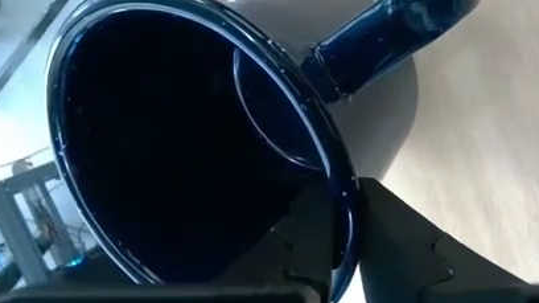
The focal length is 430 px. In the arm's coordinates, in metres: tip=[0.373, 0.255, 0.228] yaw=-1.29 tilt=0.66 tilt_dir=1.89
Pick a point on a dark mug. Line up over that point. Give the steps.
Dark mug: pixel (222, 97)
Going straight down, the gripper lands at: (461, 116)
Gap right in the picture ≈ -0.073 m
Gap up in the picture ≈ 0.009 m
Picture right, in the arm's axes = (cos(yaw), sin(yaw)) = (cos(-1.29), sin(-1.29)) = (0.277, -0.961)
Picture up, in the arm's axes = (-sin(yaw), cos(yaw)) = (0.961, 0.277)
Move = gap right × picture right + gap up × picture up = -0.073 × (0.277, -0.961) + 0.009 × (0.961, 0.277) = (-0.012, 0.073) m
Target = tip + move = (0.373, 0.255) + (-0.012, 0.073) = (0.361, 0.328) m
Distance to move = √((-0.012)² + 0.073²) = 0.074 m
Lined up before moving (within 0.02 m)? 0.074 ≥ 0.02, so no
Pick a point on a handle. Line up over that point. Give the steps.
Handle: pixel (428, 3)
Going straight down, the gripper lands at: (461, 116)
Gap right in the picture ≈ 0.009 m, after correcting for the viewing angle (in raw pixels, the point is left of the landing spot)
Gap up in the picture ≈ 0.048 m
Picture right, in the arm's axes = (cos(yaw), sin(yaw)) = (cos(-1.29), sin(-1.29)) = (0.277, -0.961)
Picture up, in the arm's axes = (-sin(yaw), cos(yaw)) = (0.961, 0.277)
Move = gap right × picture right + gap up × picture up = 0.009 × (0.277, -0.961) + 0.048 × (0.961, 0.277) = (0.049, 0.005) m
Target = tip + move = (0.373, 0.255) + (0.049, 0.005) = (0.422, 0.260) m
Distance to move = √(0.049² + 0.005²) = 0.049 m
Lined up before moving (within 0.02 m)? 0.049 ≥ 0.02, so no
